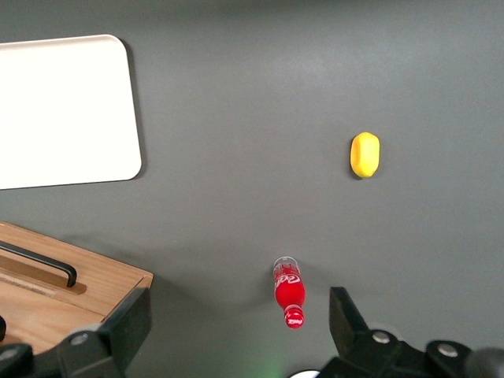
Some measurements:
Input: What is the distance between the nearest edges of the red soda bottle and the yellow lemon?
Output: About 8 inches.
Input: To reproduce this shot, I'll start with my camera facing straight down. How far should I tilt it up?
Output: About 9 deg.
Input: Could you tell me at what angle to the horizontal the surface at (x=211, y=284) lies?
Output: About 0 deg.
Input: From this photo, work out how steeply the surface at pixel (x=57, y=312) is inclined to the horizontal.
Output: About 81 deg.
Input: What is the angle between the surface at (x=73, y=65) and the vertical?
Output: About 88 deg.
